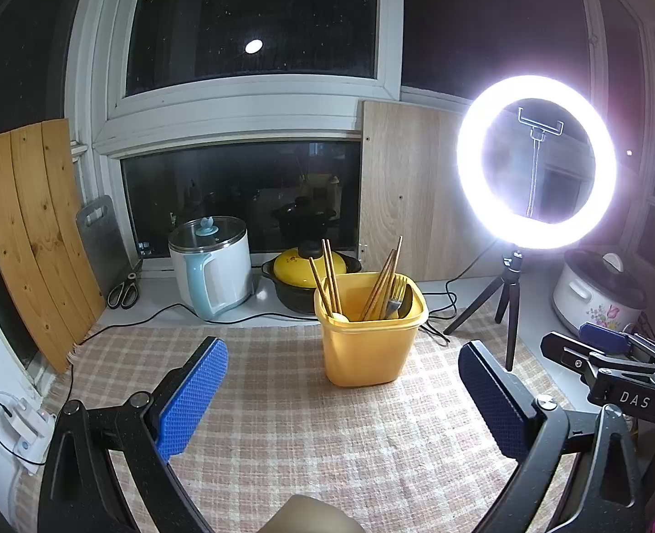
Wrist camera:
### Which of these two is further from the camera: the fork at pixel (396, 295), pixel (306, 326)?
pixel (306, 326)

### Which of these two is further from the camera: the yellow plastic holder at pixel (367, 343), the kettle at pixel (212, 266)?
kettle

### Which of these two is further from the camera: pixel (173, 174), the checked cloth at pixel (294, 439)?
pixel (173, 174)

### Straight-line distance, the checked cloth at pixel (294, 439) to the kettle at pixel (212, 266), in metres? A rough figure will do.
0.32

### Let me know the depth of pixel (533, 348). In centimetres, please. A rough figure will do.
44

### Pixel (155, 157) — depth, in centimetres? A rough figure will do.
55

